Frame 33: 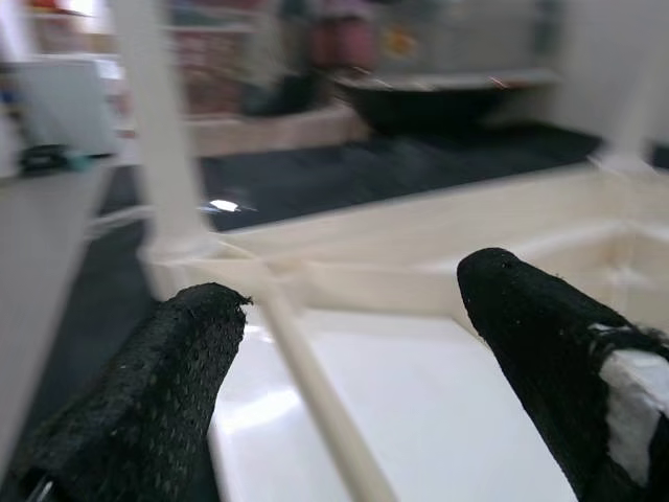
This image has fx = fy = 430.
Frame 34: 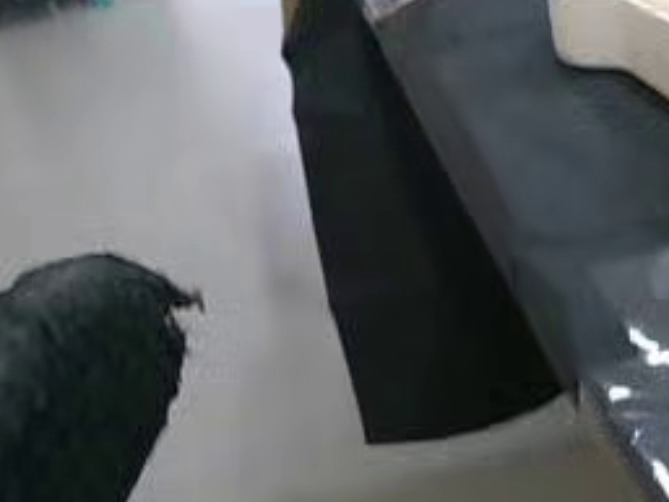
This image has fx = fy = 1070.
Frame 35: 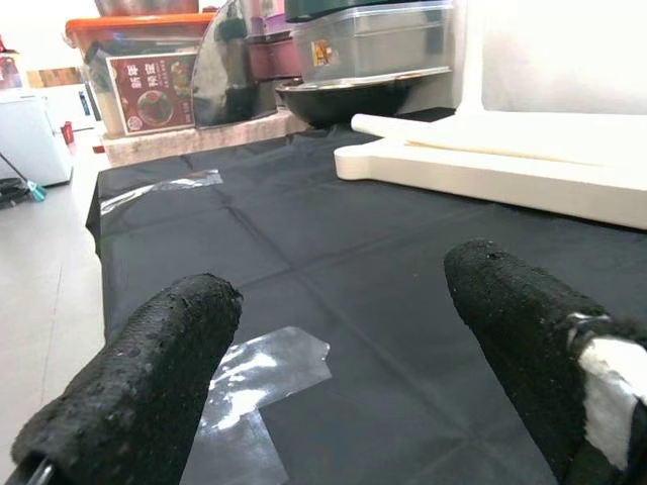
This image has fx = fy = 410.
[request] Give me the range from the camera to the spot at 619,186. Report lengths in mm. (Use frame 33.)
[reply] 444 mm
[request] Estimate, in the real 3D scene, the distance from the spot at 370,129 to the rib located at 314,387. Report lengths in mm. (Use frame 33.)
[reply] 758 mm
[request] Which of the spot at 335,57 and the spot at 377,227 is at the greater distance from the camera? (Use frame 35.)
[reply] the spot at 335,57
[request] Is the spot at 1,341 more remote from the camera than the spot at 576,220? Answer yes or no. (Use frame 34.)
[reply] no
